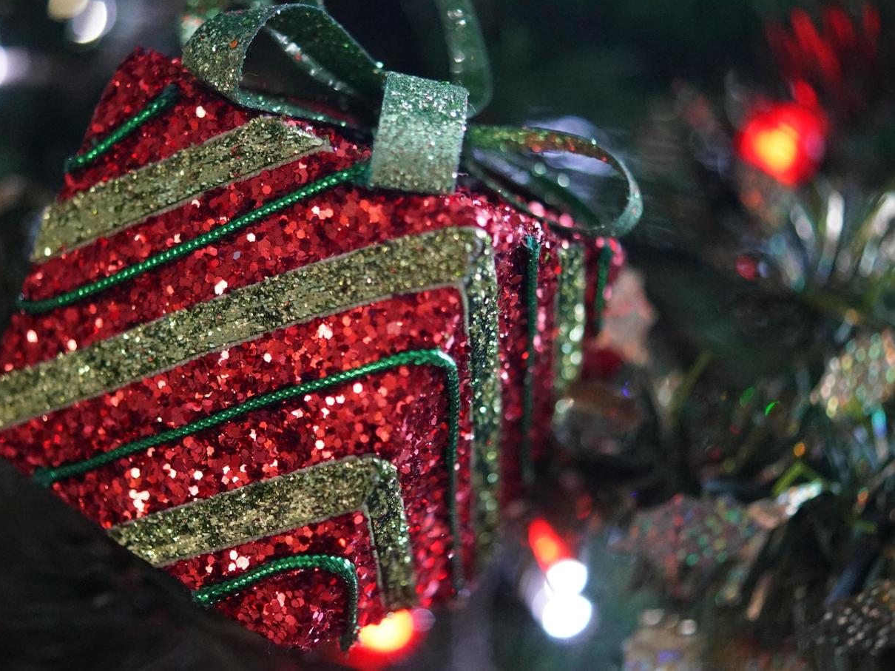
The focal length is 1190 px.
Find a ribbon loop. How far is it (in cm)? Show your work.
Pixel: (299, 43)
Edges: (186, 43), (382, 73)
Size in pixels = sqrt((382 - 186)^2 + (73 - 43)^2) = 198 px
Real size: about 2.8 cm
Depth = focal length * real size / size in pixels = 1190 * 2.8 / 198 = 16.8 cm
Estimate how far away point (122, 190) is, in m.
0.168
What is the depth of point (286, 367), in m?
0.155
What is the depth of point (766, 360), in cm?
21.3
